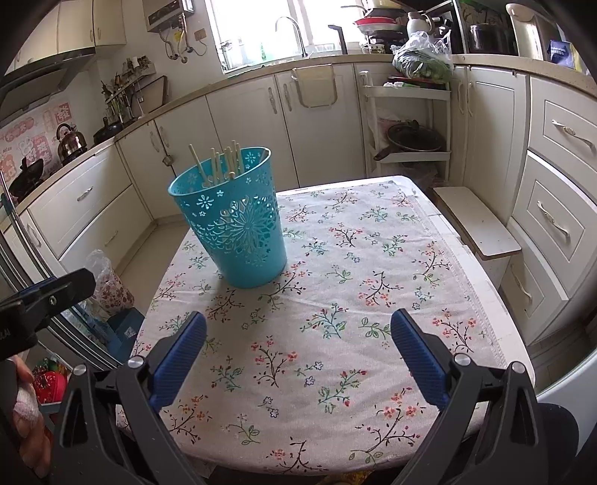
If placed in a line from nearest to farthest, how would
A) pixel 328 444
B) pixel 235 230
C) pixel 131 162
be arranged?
pixel 328 444, pixel 235 230, pixel 131 162

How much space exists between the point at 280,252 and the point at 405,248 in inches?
7.09

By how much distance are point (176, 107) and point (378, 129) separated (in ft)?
3.462

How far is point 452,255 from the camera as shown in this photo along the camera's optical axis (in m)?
0.273

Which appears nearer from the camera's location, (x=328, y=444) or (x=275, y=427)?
(x=328, y=444)

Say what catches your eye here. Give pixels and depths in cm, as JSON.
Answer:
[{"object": "floral tablecloth", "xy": [335, 298], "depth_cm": 27.0}, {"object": "low white stool", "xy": [477, 223], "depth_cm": 54.7}, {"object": "teal perforated basket", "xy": [234, 223], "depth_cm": 23.5}, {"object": "white rack", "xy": [406, 123], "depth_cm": 87.1}]

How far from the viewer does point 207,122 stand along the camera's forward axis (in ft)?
3.320

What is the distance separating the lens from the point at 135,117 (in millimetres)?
1253

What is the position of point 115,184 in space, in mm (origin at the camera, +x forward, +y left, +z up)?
(1089, 1190, 415)

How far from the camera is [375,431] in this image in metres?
0.141

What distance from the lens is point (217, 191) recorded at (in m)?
0.203

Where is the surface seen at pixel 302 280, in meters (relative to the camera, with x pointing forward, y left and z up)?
(0.304, -0.005, -0.042)

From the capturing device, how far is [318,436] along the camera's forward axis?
15.0 cm

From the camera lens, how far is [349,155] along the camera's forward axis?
1.101 m

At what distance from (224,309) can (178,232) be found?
1293 mm

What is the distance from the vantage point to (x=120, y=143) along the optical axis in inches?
41.13

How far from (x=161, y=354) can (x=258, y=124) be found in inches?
46.31

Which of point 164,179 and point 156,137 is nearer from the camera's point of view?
point 156,137
